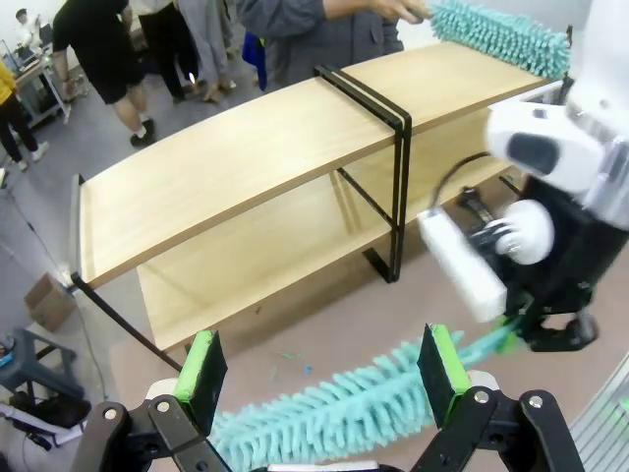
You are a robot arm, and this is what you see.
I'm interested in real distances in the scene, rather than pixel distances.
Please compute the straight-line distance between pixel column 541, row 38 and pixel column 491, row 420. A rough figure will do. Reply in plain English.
Around 62 cm.
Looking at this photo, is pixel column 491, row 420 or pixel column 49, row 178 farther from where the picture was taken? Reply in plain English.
Pixel column 49, row 178, by depth.
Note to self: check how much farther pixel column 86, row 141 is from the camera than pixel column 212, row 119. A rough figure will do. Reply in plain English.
Approximately 217 cm.
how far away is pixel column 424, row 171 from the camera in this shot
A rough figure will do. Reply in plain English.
Roughly 61 cm.
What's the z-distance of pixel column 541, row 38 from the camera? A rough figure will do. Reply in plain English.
It's about 44 cm away.
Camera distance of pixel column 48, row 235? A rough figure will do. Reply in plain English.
About 200 cm from the camera.
